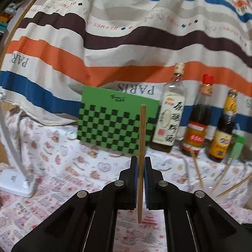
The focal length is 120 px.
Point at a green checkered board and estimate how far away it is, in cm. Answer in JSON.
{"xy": [108, 119], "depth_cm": 25.6}
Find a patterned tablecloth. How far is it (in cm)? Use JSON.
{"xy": [61, 164], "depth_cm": 29.8}
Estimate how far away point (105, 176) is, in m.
0.31
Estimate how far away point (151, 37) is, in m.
0.27
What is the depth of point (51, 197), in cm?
20.4
